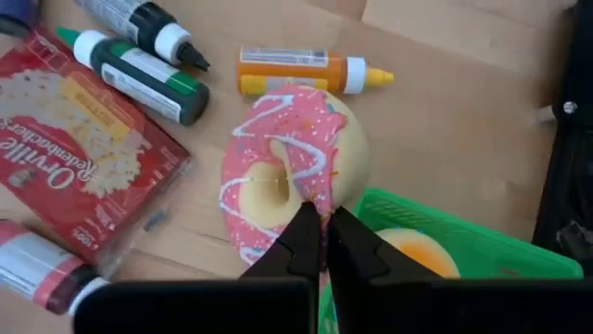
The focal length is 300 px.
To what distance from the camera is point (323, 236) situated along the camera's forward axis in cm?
8.8

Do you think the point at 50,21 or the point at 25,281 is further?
the point at 50,21

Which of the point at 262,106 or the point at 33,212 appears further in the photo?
the point at 33,212

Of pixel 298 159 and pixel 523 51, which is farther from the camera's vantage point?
pixel 523 51

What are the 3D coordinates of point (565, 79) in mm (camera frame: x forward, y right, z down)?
(235, 214, -68)

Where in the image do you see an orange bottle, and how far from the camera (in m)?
(306, 70), 0.220 m

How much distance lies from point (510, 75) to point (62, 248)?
0.389 m

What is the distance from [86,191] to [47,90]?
0.082 meters

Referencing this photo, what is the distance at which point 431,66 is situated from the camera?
25.4 centimetres

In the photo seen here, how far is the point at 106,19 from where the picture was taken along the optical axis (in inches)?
8.84

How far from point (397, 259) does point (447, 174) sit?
210 mm

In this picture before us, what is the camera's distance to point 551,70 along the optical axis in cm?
25.9

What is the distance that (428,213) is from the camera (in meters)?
0.201

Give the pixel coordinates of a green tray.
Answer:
(445,242)

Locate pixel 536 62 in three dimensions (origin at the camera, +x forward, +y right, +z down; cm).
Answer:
(25.9, 20.9, -8.9)

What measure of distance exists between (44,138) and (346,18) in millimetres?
254

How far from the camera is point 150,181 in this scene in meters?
0.222

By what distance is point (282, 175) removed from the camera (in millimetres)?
119

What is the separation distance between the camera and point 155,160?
225mm
